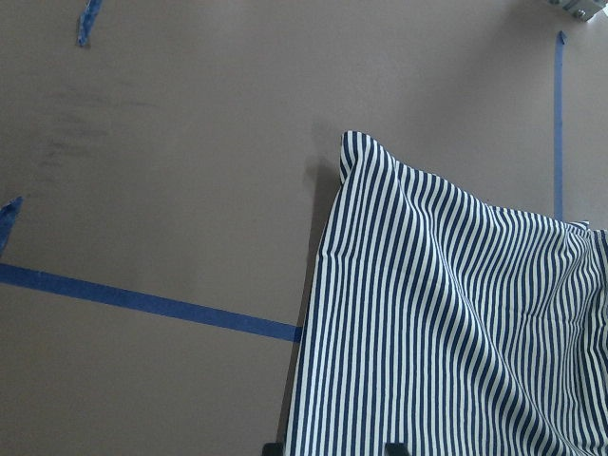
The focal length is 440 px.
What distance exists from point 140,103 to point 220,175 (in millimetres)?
68

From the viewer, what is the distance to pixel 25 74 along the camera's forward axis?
0.854 ft

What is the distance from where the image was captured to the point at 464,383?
0.310m

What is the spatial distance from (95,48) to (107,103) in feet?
0.123

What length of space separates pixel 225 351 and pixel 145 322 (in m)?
0.049

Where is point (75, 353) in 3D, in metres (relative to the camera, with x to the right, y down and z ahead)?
(-0.123, 0.066, 0.237)

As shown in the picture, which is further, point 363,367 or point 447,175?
point 447,175

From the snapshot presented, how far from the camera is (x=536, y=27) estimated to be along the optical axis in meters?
0.437

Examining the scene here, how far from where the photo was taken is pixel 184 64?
0.976 ft

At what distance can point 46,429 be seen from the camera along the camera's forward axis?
225mm

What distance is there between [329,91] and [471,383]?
0.237 meters

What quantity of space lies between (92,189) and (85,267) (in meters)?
0.046

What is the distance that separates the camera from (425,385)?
0.300 m

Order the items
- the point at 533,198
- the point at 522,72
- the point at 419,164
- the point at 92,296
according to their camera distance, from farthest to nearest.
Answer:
the point at 522,72
the point at 533,198
the point at 419,164
the point at 92,296

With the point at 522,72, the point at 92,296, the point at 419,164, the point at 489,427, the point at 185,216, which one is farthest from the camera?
the point at 522,72

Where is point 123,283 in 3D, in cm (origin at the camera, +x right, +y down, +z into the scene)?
(-10.3, 3.0, 25.3)

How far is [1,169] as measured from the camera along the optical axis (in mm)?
244

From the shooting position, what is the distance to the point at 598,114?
1.437ft

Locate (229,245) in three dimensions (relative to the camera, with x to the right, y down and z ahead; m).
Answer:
(-0.047, 0.009, 0.280)

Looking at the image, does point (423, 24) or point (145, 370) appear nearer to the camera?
point (145, 370)

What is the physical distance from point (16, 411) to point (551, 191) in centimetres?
42.1

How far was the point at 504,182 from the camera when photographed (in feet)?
1.231

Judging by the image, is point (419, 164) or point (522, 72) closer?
point (419, 164)
